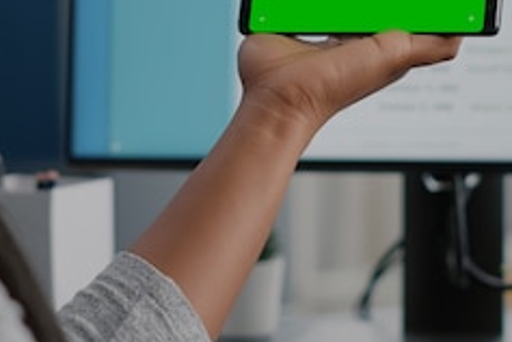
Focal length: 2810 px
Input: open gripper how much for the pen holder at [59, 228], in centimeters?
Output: To grasp the pen holder at [59, 228], the gripper must open about 9 centimeters.
